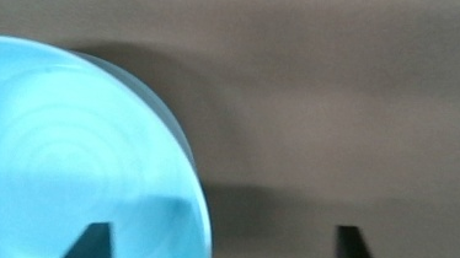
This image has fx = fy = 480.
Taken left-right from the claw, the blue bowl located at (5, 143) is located 3.1 inches left.
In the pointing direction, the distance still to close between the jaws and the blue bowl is 0.4 inches.
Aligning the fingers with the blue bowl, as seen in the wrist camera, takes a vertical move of 1.3 inches up.
